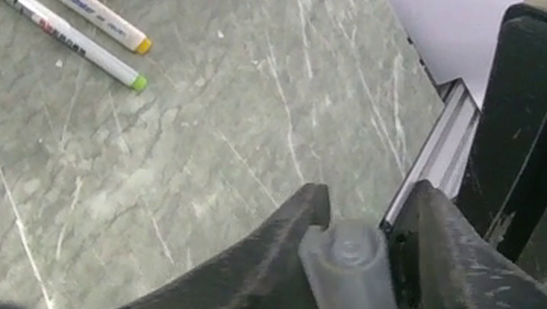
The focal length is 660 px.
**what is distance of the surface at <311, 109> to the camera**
approx. 55.0cm

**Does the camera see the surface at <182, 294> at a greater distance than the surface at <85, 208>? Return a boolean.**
false

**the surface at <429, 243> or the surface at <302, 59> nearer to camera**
the surface at <429, 243>

